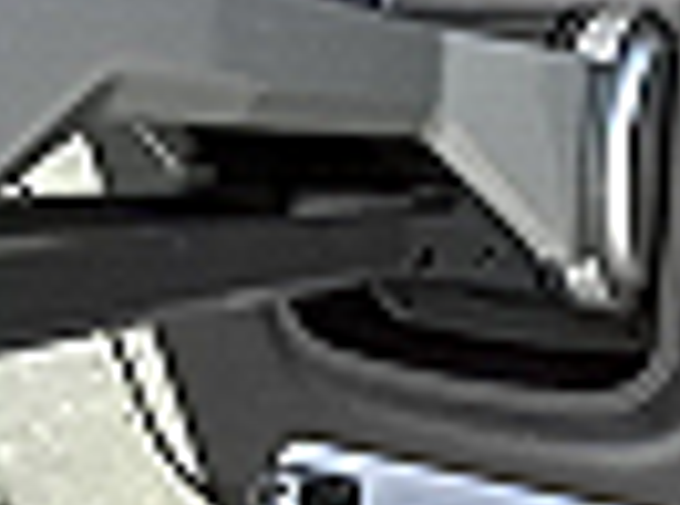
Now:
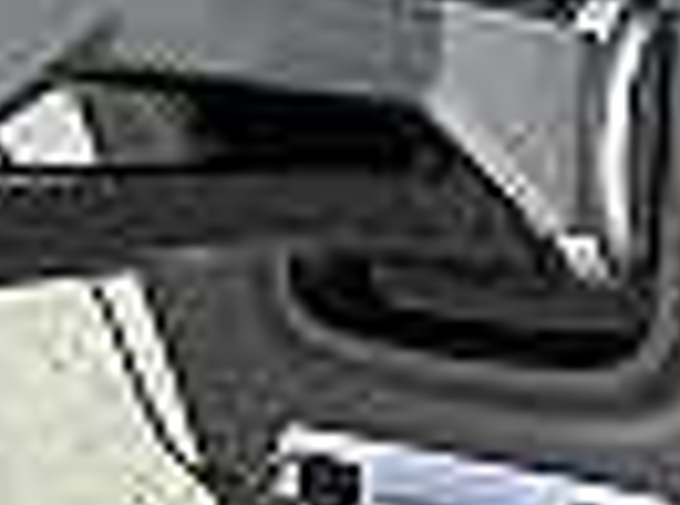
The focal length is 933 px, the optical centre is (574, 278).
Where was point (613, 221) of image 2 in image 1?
moved
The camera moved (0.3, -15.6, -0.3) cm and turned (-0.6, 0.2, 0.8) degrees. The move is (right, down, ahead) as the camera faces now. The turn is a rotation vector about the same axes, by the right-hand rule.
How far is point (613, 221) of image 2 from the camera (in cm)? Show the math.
Same point in image 1: it moved, so can't triangulate
Depth: about 36.5 cm
